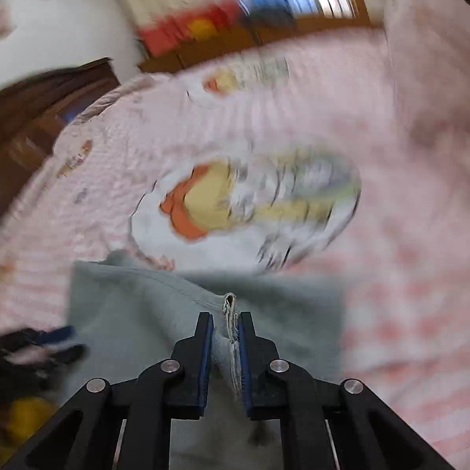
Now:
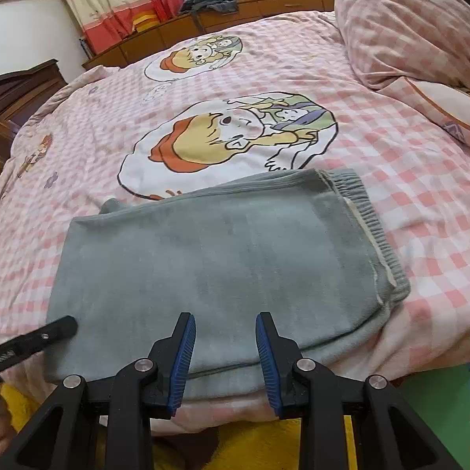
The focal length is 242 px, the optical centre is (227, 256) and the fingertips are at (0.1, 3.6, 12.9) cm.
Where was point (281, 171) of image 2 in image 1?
[269, 267]
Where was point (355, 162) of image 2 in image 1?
[356, 264]
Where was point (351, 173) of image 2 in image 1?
[337, 292]
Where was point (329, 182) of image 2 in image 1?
[303, 306]
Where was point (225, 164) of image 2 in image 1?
[223, 237]
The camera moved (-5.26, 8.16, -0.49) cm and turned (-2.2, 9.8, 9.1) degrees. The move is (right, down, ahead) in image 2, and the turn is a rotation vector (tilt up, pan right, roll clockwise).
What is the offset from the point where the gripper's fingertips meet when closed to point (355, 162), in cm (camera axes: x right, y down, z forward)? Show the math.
Same point in image 1: (356, 264)
Lens distortion: too large to triangulate
Depth ≈ 21.3 cm
Right of the camera ≈ 13.3 cm
Down from the camera ≈ -9.8 cm
From the fingertips = (right, down, depth) − fingertips = (13.3, -9.8, 21.3) − (0.1, 3.6, 12.9) = (13.2, -13.4, 8.4) cm
If I closed now, would that point be between the fingertips? no
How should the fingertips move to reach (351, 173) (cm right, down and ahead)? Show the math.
Same point in image 1: (337, 292)
Lens distortion: too large to triangulate
Depth ≈ 18.1 cm
Right of the camera ≈ 10.8 cm
Down from the camera ≈ -7.2 cm
From the fingertips = (right, down, depth) − fingertips = (10.8, -7.2, 18.1) − (0.1, 3.6, 12.9) = (10.7, -10.8, 5.2) cm
If I closed now, would that point be between the fingertips? no
